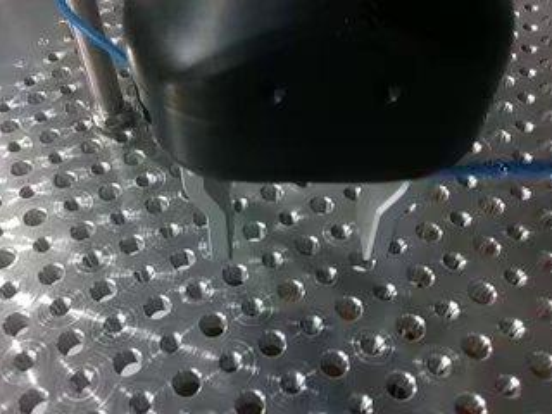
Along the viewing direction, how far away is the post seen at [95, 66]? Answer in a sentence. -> The distance between the lens and the post seen at [95, 66] is 207 millimetres.
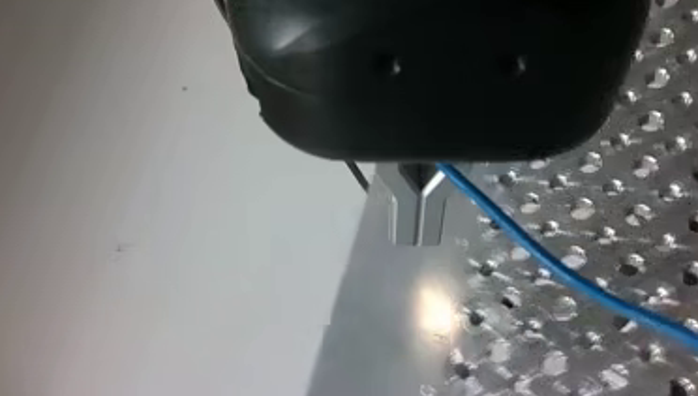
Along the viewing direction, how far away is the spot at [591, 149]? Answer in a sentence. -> The distance between the lens and the spot at [591, 149] is 229 millimetres.
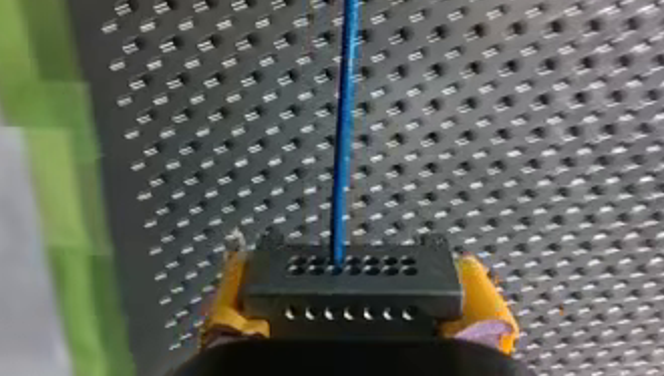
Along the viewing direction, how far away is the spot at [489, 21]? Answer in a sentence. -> The distance between the lens and the spot at [489, 21] is 315 millimetres.
